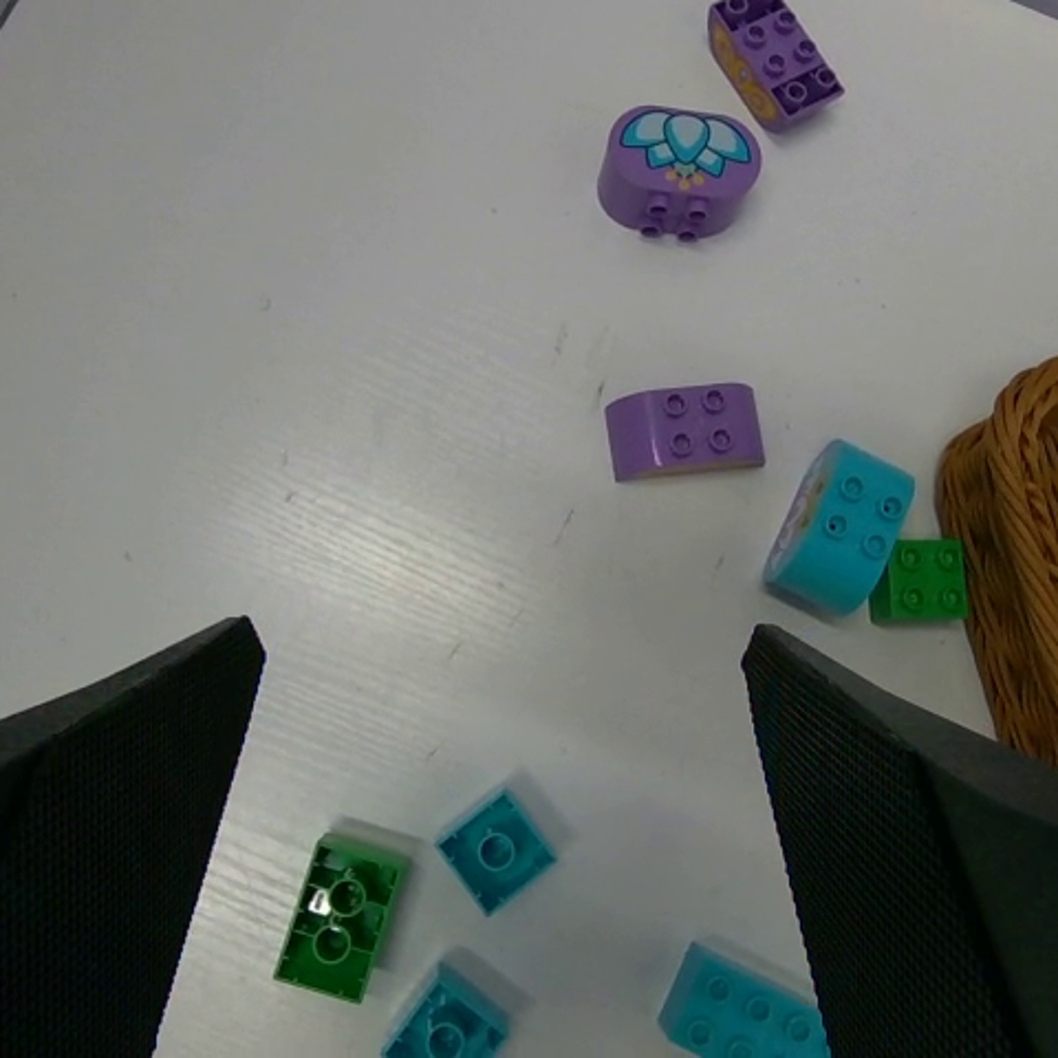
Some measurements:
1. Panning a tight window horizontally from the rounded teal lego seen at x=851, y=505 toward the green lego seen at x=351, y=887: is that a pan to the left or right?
left
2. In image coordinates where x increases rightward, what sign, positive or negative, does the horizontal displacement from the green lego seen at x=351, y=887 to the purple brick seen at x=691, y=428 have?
positive
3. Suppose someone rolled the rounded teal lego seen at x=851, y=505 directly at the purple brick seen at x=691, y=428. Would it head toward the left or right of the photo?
left
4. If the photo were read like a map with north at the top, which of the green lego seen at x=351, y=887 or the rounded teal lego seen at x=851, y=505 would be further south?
the green lego
